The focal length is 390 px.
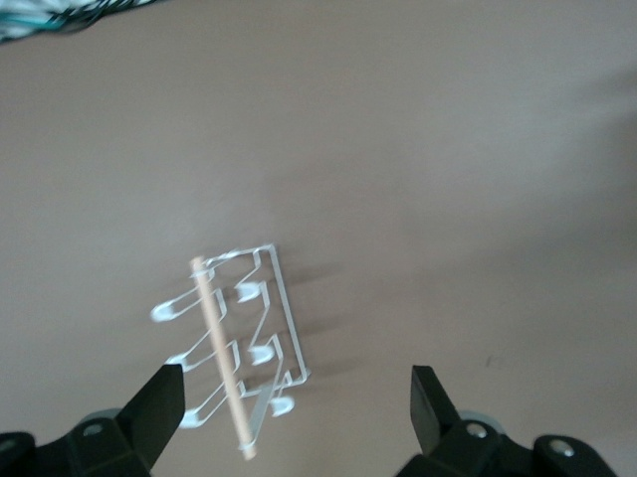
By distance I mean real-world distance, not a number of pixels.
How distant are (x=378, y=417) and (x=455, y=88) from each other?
54.5 centimetres

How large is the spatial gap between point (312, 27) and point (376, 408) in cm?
62.1

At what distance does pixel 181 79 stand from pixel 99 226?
0.884 feet

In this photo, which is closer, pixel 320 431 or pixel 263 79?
pixel 263 79

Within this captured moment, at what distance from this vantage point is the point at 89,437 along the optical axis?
0.101 meters

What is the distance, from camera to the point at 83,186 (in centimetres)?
61.6

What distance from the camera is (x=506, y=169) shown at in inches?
23.87

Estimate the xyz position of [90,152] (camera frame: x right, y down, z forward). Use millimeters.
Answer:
(-370, -145, 612)

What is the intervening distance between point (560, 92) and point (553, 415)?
52.4 cm

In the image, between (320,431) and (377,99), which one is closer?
(377,99)

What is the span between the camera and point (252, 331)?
24.87 inches

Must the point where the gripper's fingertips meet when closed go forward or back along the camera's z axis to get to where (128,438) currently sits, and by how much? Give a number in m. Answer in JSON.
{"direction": "back", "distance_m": 0.054}

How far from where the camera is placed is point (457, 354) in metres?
0.629

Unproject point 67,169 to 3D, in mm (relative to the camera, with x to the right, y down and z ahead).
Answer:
(-409, -118, 614)

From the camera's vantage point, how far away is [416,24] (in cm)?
59.1

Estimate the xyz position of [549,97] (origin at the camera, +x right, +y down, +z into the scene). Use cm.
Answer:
(35.7, -22.7, 59.7)

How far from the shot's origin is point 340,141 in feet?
1.987

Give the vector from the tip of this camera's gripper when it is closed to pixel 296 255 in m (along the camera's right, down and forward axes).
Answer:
(-0.031, -0.041, 0.456)

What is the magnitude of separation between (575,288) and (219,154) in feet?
2.007

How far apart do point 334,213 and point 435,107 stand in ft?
0.746

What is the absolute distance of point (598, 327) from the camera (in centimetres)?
62.3

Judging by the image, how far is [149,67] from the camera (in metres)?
0.601

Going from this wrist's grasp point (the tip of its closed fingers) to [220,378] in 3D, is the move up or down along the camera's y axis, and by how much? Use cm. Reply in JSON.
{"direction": "down", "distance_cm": 16.3}

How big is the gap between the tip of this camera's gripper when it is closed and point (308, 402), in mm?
516
